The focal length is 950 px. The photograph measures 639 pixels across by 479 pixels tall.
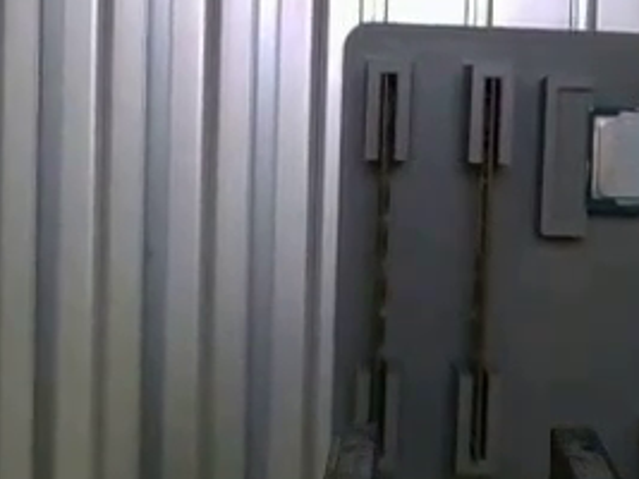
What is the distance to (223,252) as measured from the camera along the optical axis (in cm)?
36.0

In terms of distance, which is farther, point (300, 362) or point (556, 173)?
point (300, 362)

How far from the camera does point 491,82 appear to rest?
1.049 ft

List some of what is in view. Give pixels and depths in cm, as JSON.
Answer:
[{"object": "ram", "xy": [489, 271], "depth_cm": 34.7}, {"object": "processor chip", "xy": [637, 161], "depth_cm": 32.8}, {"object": "grey holder", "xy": [589, 343], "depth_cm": 34.9}]

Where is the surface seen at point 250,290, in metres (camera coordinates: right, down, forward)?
(-0.025, 0.019, 0.362)

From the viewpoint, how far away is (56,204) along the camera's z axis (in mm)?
361

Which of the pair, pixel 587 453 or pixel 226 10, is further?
pixel 226 10

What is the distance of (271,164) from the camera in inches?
14.00

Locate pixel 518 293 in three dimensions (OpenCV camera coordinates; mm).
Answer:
(74, 20, 348)

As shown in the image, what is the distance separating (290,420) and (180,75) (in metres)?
0.136

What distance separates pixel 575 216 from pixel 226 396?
5.77 inches

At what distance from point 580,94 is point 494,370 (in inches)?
4.07

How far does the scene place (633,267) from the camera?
34.4 centimetres

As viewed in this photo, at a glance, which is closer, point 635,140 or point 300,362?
point 635,140

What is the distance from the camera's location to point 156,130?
1.169 ft

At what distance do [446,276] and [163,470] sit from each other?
0.130 metres

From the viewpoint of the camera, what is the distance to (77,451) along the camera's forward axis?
14.66 inches

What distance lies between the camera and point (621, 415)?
35.2cm
